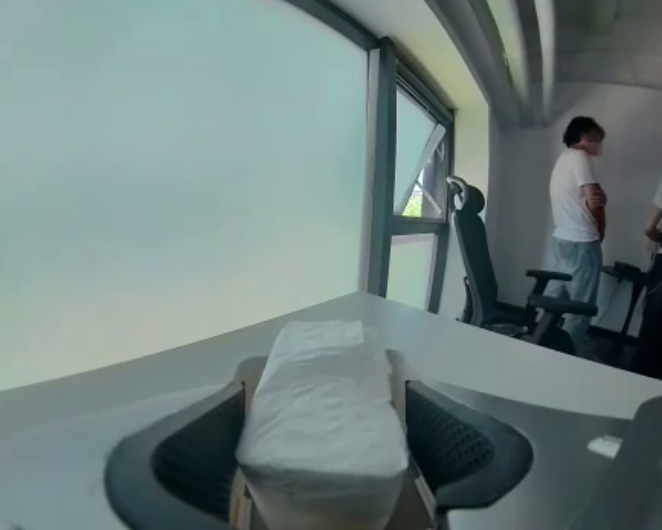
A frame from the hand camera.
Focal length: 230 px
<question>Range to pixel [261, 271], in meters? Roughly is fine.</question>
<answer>The distance from the camera to pixel [261, 271] is 0.72m.</answer>
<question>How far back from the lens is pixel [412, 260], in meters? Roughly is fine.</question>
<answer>The range from the camera to pixel [412, 260] is 1.51m.</answer>
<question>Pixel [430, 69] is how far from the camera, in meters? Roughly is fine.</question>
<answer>The image puts pixel [430, 69] at a depth of 0.99m.</answer>
